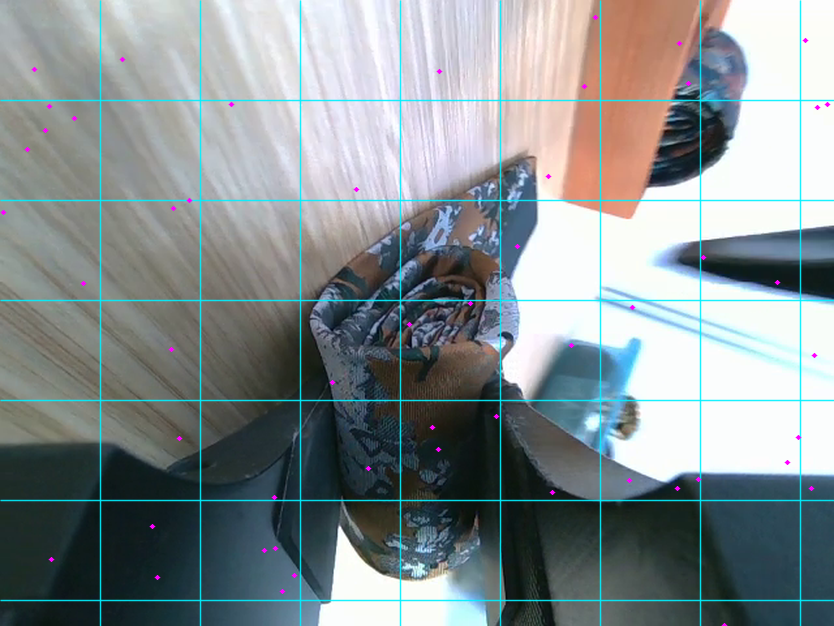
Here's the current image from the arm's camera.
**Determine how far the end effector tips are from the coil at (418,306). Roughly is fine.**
About 2cm from the coil at (418,306).

